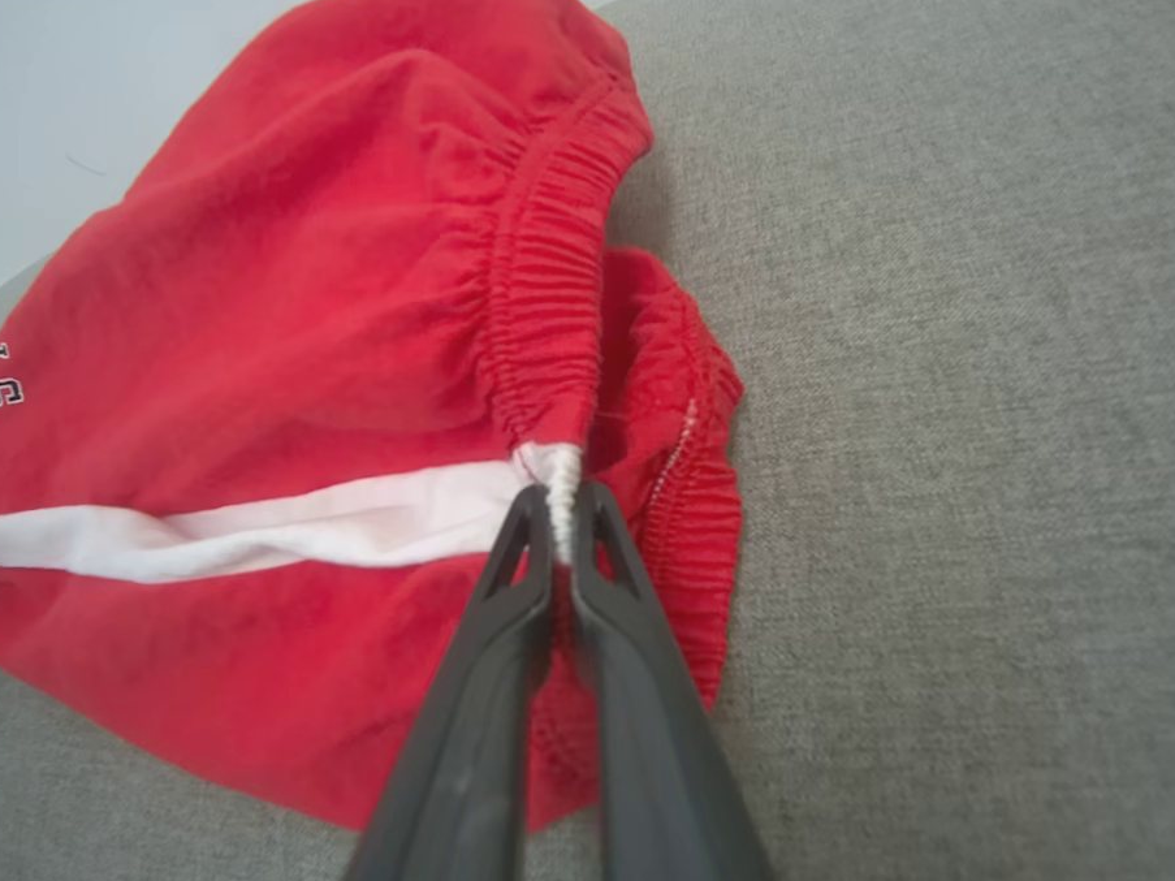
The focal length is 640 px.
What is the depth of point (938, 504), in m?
0.108
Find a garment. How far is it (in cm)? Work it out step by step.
Location: (272, 333)
Edges: (173, 765), (647, 121)
Apparent size = sqrt((647 - 173)^2 + (765 - 121)^2) = 800 px
True size: about 18.0 cm
Distance from the camera = focal length * true size / apparent size = 640 * 18.0 / 800 = 14.4 cm
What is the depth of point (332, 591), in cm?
13.5
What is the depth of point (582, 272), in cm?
12.1
